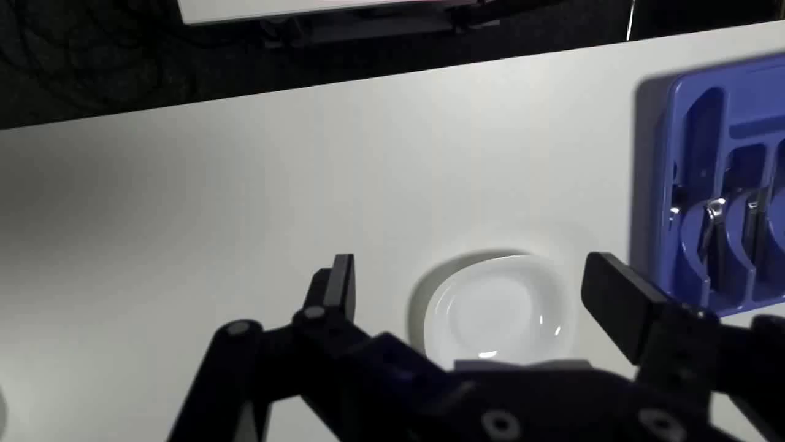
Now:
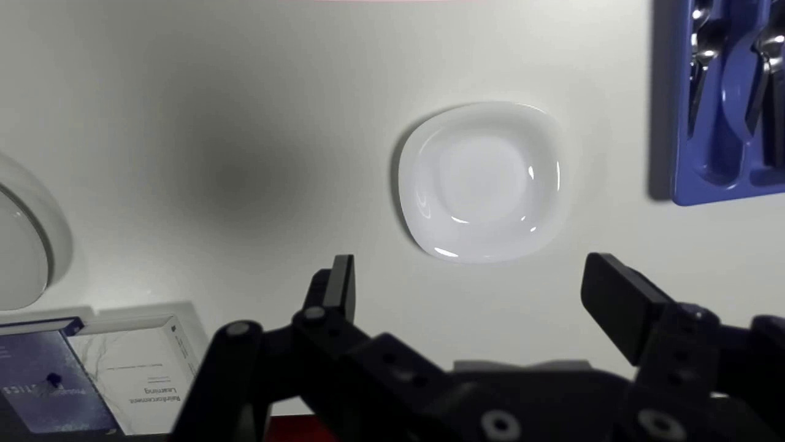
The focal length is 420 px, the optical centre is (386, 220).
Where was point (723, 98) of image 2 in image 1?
[683, 247]
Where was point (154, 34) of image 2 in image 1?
[154, 192]
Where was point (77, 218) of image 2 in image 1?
[19, 396]
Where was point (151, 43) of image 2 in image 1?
[149, 201]
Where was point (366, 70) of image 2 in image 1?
[390, 226]
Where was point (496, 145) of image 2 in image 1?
[508, 287]
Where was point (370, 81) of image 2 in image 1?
[393, 235]
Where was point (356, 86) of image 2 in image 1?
[379, 240]
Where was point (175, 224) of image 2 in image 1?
[157, 389]
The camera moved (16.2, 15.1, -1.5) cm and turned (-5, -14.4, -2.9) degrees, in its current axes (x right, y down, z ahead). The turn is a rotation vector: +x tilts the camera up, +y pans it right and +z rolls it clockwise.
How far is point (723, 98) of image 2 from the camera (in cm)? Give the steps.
In image 1: (683, 247)
Lens distortion: small
Without the rotation = (683, 247) rotated by (5, 14.4, 2.9) degrees = (877, 234)
Parallax in x = 877 − 723 = 154 px
Pixels from centre = 877 − 386 = 491 px
Depth = (focal length × move right − pixels from centre × move ahead) / parallax = (420 × 16.2 − 491 × (-1.5)) / 154 = (6804 − (-736.5)) / 154 = 7540.5 / 154 = 49.0 cm
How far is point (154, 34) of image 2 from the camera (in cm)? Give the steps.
In image 1: (154, 192)
Lens distortion: small
Without the rotation = (154, 192) rotated by (5, 14.4, 2.9) degrees = (278, 151)
Parallax in x = 278 − 154 = 124 px
Pixels from centre = 278 − 386 = -108 px
Depth = (focal length × move right − pixels from centre × move ahead) / parallax = (420 × 16.2 − (-108) × (-1.5)) / 124 = (6804 − 162) / 124 = 6642 / 124 = 53.6 cm
